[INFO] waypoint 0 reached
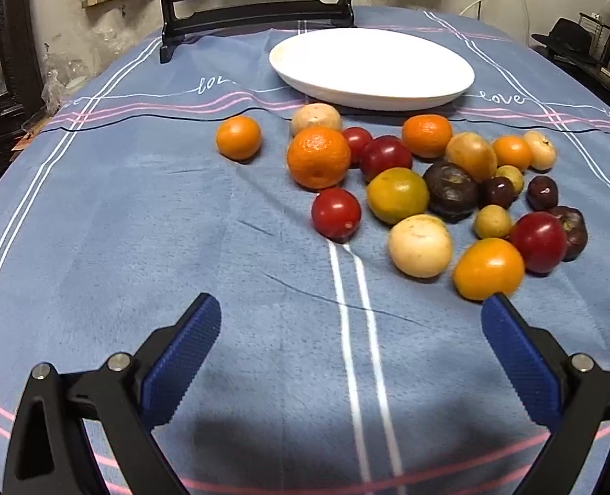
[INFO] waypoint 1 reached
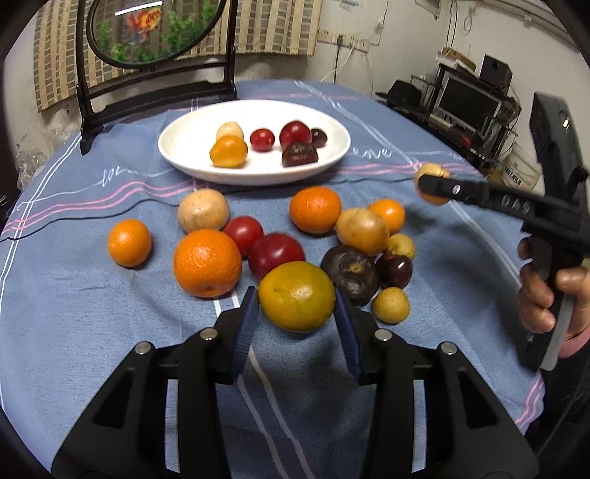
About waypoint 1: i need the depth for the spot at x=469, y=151 75.9 cm
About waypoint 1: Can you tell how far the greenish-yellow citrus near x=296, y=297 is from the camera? 11.1 cm
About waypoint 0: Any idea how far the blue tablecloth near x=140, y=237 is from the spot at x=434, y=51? 43.7 cm
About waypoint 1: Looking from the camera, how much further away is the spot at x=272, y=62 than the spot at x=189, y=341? 82.9 cm
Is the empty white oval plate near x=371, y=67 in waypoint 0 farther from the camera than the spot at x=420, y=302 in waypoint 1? yes
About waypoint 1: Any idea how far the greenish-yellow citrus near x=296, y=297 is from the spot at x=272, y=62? 120.0 cm
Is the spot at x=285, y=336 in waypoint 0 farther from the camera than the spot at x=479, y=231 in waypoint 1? no
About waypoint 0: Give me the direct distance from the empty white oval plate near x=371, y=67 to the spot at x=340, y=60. 4.4 cm
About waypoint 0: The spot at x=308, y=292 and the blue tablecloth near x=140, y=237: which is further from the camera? the blue tablecloth near x=140, y=237
